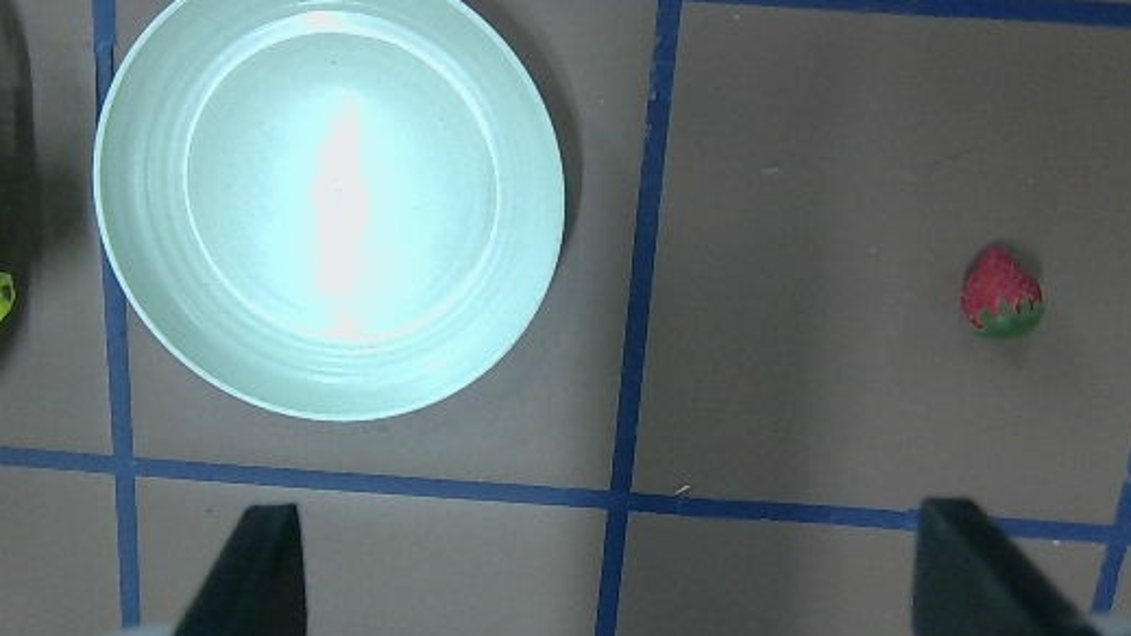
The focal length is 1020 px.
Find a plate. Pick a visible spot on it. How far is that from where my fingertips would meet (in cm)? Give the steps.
Where the fingertips would meet: pixel (607, 523), depth ≈ 15.9 cm
Plate: pixel (330, 181), depth ≈ 44.6 cm
Ahead = object depth - fingertip depth = 44.6 - 15.9 = 28.7 cm
Right of the fingertips ≈ -10.1 cm
Down from the fingertips ≈ -8.0 cm
Distance = √(ahead² + right² + down²) = √(28.7² + (-10.1)² + (-8.0)²) = 31.5 cm
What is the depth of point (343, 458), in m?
0.489
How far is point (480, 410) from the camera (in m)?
0.479
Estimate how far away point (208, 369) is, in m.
0.451
